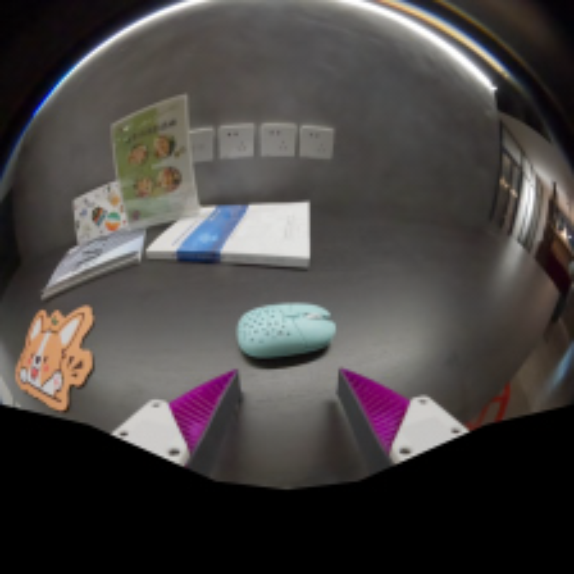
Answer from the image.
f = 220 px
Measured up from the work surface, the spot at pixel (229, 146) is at 17.6 centimetres.
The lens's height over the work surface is 19.5 centimetres.
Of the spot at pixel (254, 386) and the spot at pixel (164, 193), the spot at pixel (164, 193) is higher.
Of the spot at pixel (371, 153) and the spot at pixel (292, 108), the spot at pixel (292, 108) is higher.
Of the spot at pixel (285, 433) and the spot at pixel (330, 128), the spot at pixel (330, 128) is higher.
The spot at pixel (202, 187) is 7.4 centimetres above the work surface.
